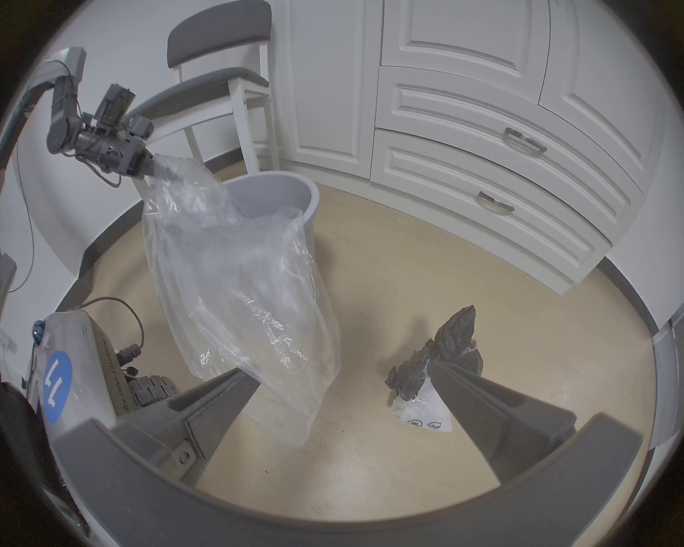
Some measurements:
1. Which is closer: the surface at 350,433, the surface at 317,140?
the surface at 350,433
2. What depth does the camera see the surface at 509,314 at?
about 36.9 centimeters
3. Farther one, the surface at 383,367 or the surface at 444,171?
the surface at 444,171
